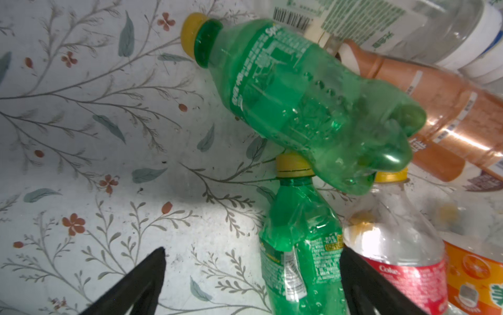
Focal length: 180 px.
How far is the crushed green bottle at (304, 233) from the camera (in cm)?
13.0
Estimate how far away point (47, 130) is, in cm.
15.1
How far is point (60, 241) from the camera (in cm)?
15.6
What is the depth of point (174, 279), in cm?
16.2
